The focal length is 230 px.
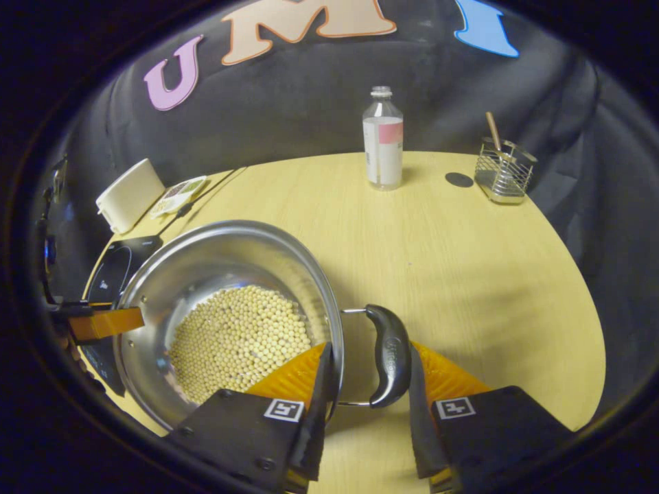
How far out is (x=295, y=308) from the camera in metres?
0.21

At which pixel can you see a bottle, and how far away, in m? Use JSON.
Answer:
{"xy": [383, 140], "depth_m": 0.276}

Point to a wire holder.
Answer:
[504,171]

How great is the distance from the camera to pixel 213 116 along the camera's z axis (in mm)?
403

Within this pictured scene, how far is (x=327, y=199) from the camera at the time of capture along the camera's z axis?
35.3cm

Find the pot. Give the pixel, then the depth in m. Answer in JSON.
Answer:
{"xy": [220, 260], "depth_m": 0.228}

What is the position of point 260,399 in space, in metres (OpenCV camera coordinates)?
(-0.031, 0.066, 0.063)

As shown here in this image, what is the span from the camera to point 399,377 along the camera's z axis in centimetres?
9.0

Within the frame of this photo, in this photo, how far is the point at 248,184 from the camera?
0.45m

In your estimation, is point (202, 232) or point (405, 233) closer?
point (202, 232)

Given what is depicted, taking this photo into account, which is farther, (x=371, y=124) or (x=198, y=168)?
(x=198, y=168)

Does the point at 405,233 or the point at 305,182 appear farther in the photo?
the point at 305,182

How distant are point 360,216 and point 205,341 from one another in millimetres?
276

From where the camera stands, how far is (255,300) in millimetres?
225

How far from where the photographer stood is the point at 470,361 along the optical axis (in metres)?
0.15

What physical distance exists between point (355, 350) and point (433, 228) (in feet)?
0.66

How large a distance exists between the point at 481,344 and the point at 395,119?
1.095 ft

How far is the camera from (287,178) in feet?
1.41

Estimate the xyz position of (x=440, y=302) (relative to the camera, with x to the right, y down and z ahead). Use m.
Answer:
(0.112, 0.065, 0.197)

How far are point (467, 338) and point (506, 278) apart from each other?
9.8 centimetres
